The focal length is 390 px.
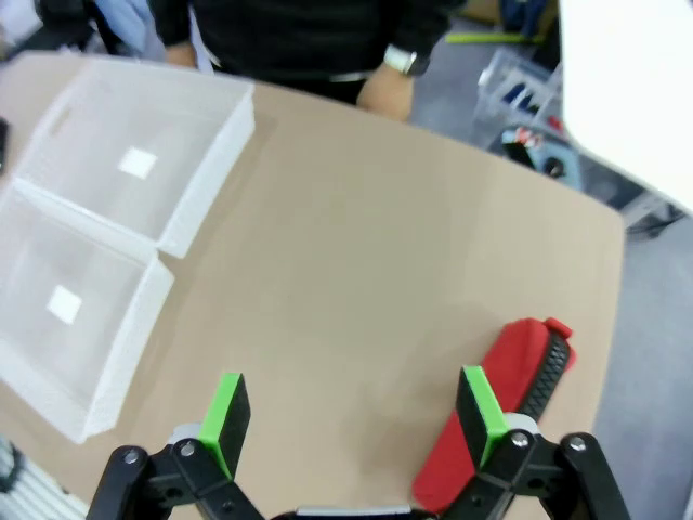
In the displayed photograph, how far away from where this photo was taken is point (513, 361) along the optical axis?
330 millimetres

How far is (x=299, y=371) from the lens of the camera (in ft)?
1.286

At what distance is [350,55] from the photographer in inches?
20.10

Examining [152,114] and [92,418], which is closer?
[92,418]

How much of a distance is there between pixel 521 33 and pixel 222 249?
2.026m

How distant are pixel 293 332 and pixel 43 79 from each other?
68.3 centimetres

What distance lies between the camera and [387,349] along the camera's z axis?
0.399 meters

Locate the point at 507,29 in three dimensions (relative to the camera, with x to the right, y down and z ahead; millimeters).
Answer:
(858, -1270, 1718)

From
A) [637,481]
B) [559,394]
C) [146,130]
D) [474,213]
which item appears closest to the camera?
[559,394]

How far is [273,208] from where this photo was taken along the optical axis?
17.46 inches

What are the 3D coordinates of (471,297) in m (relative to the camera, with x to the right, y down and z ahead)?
(0.136, 0.033, 0.414)

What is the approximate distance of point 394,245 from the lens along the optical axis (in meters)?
0.431

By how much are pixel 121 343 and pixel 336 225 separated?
0.258 m

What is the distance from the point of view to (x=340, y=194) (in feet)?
1.471

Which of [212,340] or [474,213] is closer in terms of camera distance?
[212,340]

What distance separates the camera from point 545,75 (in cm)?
154.3

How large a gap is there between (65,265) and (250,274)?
26.0cm

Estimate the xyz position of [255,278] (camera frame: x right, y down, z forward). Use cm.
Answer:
(-9.9, 1.3, 41.9)

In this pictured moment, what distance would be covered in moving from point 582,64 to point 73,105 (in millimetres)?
827

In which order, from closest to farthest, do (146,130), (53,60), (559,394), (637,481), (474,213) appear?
(559,394)
(474,213)
(146,130)
(53,60)
(637,481)

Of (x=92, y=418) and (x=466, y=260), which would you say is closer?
(x=92, y=418)

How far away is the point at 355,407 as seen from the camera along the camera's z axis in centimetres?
38.1

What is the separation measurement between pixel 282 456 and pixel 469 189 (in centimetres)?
36.7
